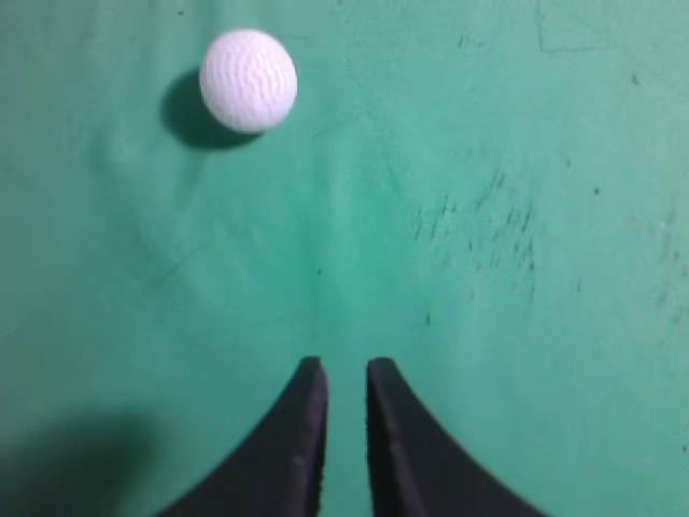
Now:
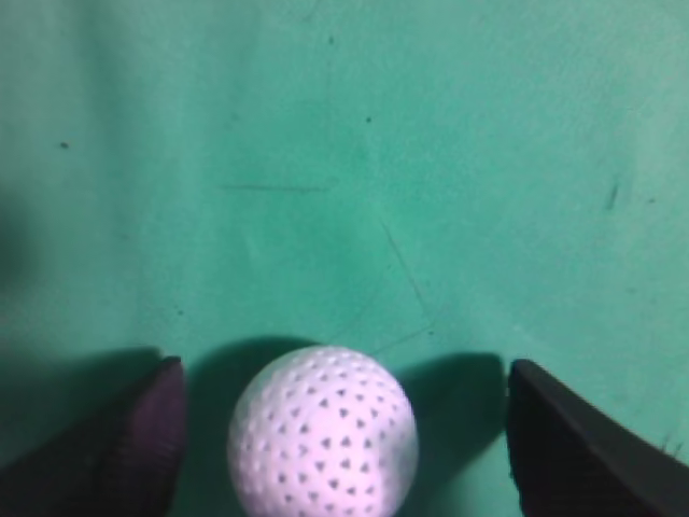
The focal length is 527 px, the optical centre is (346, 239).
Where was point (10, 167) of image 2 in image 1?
[138, 27]
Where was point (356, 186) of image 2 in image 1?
[327, 42]
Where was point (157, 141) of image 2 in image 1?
[221, 16]
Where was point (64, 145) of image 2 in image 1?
[169, 17]
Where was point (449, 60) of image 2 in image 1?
out of view
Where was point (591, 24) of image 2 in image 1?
out of view
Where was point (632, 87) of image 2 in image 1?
out of view
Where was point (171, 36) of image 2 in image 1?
out of view
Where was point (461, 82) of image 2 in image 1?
out of view
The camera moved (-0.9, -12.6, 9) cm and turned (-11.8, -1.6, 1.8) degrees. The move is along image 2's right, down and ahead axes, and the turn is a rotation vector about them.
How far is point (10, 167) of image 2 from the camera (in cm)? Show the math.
In image 1: (138, 27)
Lens distortion: small
Without the rotation = (138, 27) rotated by (11.8, 1.6, -1.8) degrees = (124, -102)
Parallax in y = -102 - 167 = -269 px
Pixels from centre = -102 - 239 = -341 px
Depth = (focal length × move down - pixels from centre × move ahead) / parallax = (527 × (-12.6) - (-341) × 9) / (-269) = (-6640.2 - (-3069)) / (-269) = -3571.2 / (-269) = 13.3 cm
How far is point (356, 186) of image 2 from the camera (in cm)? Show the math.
In image 1: (327, 42)
Lens distortion: small
Without the rotation = (327, 42) rotated by (11.8, 1.6, -1.8) degrees = (332, -93)
Parallax in y = -93 - 186 = -279 px
Pixels from centre = -93 - 239 = -332 px
Depth = (focal length × move down - pixels from centre × move ahead) / parallax = (527 × (-12.6) - (-332) × 9) / (-279) = (-6640.2 - (-2988)) / (-279) = -3652.2 / (-279) = 13.1 cm
